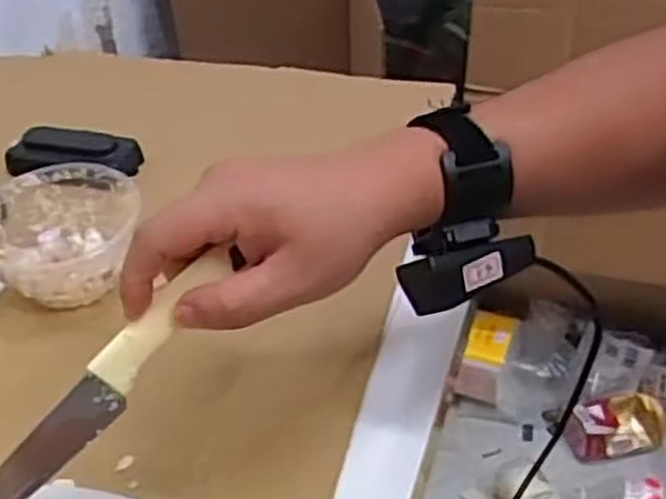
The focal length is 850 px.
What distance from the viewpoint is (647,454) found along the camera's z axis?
122.4cm

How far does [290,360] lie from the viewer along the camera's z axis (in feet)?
1.713

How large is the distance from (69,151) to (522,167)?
0.379 m

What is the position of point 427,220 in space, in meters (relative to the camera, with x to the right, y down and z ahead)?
(0.046, -0.014, 0.416)

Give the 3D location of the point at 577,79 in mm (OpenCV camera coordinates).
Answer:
(124, -87, 438)

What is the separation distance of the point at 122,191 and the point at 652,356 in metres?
0.950

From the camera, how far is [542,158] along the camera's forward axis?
1.426 ft

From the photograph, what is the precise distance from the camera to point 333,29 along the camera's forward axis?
121.1cm

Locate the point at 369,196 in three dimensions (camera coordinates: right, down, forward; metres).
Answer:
(0.017, -0.025, 0.399)

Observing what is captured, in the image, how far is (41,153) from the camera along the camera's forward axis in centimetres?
66.3

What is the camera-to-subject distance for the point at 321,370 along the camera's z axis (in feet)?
1.680

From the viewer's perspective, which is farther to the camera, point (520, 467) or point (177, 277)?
point (520, 467)

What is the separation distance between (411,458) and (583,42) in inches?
30.42

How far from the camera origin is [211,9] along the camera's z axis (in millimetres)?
1152

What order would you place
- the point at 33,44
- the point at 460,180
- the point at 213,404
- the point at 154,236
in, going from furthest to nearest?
the point at 33,44
the point at 213,404
the point at 460,180
the point at 154,236

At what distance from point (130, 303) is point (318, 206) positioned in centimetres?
9.6

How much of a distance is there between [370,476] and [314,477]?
0.030 metres

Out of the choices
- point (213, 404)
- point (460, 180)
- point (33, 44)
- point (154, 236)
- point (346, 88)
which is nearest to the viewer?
point (154, 236)

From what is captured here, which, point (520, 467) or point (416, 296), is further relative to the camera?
point (520, 467)

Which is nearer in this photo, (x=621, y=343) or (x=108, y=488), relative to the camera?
(x=108, y=488)

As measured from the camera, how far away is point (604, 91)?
0.433 metres

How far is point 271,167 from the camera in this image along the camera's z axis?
0.403m

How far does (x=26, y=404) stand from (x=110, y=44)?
2.670 feet
